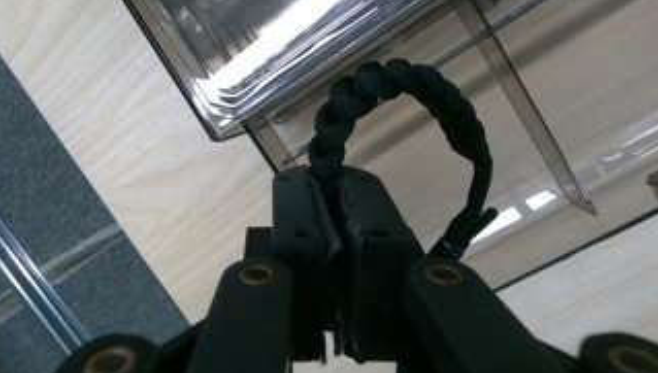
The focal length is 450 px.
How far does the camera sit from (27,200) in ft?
2.696

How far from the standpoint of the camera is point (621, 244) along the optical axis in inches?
9.05

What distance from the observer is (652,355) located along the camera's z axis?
6.1cm

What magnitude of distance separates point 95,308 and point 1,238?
9.32 inches

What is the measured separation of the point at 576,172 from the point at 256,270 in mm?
199

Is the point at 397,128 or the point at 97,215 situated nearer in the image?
the point at 397,128

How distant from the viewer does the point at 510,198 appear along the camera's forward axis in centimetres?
22.8

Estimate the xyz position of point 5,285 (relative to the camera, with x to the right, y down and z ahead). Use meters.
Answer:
(-0.660, 0.203, 0.857)

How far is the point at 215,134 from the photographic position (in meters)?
0.124

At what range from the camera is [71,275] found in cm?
85.0

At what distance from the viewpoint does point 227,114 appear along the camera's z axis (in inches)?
4.88

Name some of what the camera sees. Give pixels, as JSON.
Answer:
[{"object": "black braided bracelet", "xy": [411, 126]}]

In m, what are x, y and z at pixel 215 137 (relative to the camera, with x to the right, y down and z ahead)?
(-0.032, -0.014, 0.125)

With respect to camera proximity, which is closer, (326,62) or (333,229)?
(333,229)

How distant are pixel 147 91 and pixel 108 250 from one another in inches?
28.20

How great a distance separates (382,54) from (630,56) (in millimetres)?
111

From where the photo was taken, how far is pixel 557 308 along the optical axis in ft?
0.780

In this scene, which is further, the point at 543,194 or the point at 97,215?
the point at 97,215
